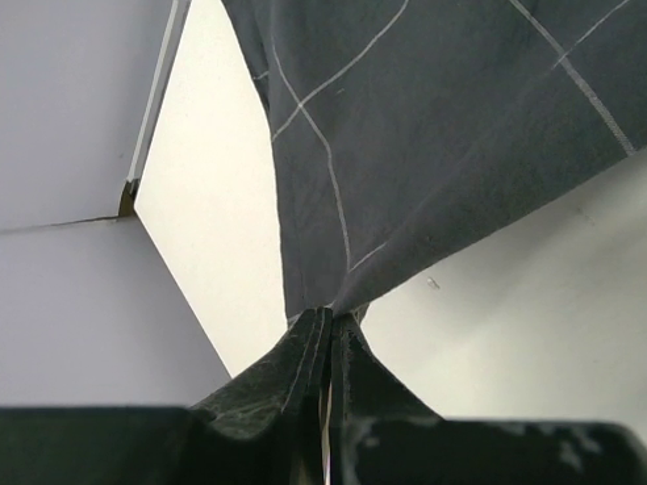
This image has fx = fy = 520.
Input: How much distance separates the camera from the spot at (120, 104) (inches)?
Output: Looks like 16.1 inches.
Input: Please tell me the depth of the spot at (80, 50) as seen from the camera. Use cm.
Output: Roughly 36.0 centimetres from the viewpoint.
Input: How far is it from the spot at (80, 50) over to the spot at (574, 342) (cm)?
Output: It comes to 35.3 centimetres.
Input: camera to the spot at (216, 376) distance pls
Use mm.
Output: The spot at (216, 376) sits about 422 millimetres away.
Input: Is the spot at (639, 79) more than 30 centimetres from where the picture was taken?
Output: No.
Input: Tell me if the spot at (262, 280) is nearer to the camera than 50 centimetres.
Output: Yes.
